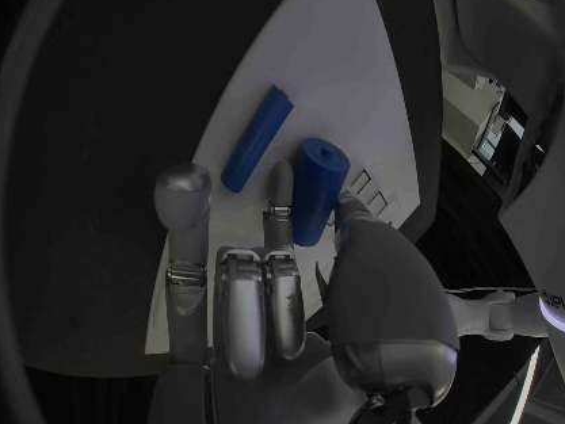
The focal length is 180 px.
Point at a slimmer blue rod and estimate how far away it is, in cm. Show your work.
Position in the image: (259, 140)
Endpoints: (225, 187), (284, 92)
Span in pixels = √((284 - 225)² + (187 - 92)²) = 112 px
Physical span ≈ 5.2 cm
Distance = focal length × physical span / span in pixels = 180 × 5.2 / 112 = 8.4 cm
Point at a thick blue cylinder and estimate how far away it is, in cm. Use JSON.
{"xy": [312, 190], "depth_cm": 10.9}
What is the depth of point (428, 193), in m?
0.343
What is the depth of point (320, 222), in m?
0.123
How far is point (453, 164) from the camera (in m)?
1.021
